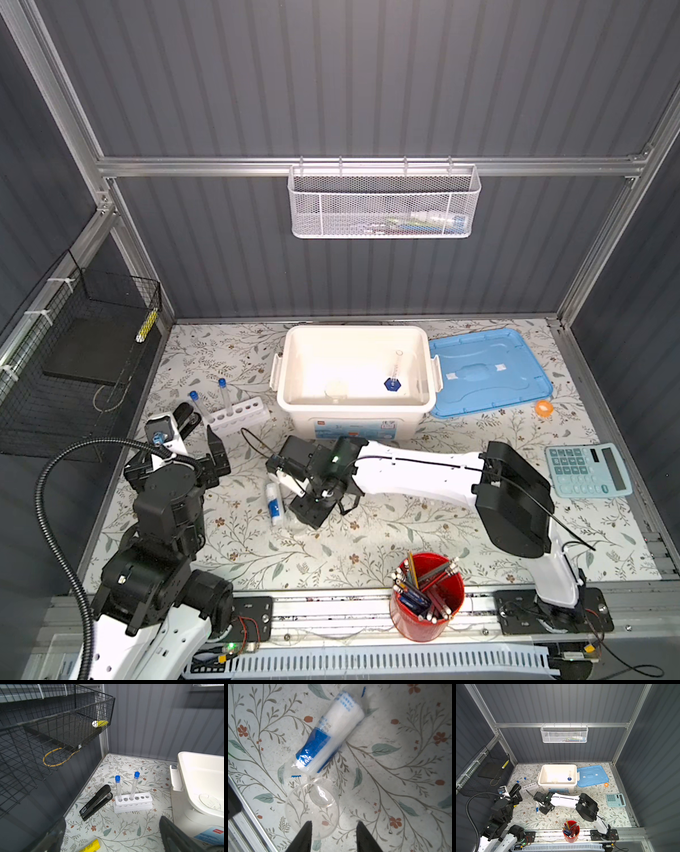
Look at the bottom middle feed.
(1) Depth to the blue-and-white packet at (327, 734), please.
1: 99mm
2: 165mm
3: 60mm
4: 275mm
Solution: 1
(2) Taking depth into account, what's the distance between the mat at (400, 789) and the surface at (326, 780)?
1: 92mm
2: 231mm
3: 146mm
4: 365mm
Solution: 1
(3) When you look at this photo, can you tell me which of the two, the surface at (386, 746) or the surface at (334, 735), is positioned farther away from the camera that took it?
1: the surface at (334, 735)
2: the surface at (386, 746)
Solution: 2
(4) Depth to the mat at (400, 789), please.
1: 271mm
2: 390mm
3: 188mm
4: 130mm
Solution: 4
